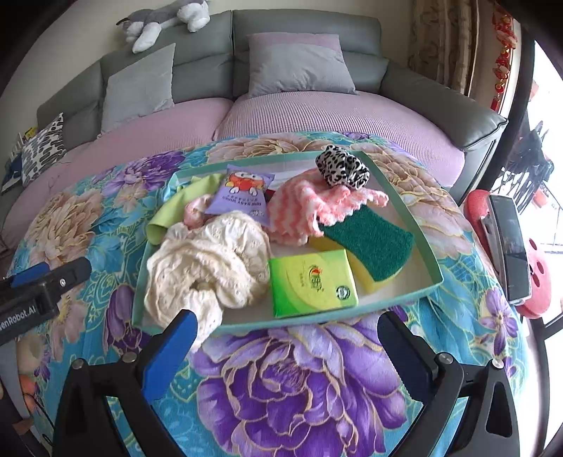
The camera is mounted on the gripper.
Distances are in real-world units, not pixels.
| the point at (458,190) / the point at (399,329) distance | 89.5 cm. |
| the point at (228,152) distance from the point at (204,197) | 19.5 cm. |
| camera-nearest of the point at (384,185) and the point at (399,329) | The point at (399,329). |
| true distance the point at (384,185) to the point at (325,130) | 27.9 cm. |
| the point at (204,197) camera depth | 21.3 cm. |
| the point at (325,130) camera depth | 45.2 cm. |
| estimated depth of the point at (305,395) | 14.4 cm. |
